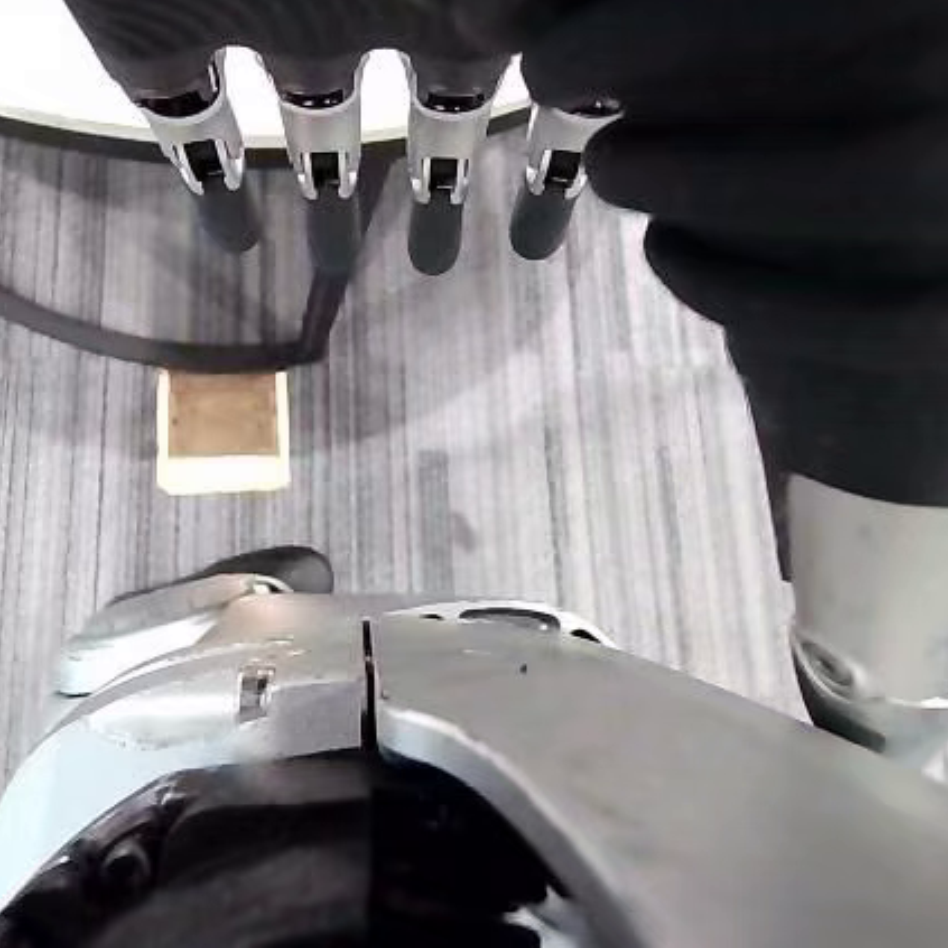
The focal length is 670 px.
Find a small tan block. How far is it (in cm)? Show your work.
Position in the image: (220, 431)
Edges: (155, 434), (287, 434)
Size in pixels = 287 - 155 = 132 px
Real size ≈ 11.1 cm
Depth = focal length * real size / size in pixels = 670 * 11.1 / 132 = 56.3 cm
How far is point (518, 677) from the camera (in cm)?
9.3
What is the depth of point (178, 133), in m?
0.130
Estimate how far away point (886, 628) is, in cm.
8.0
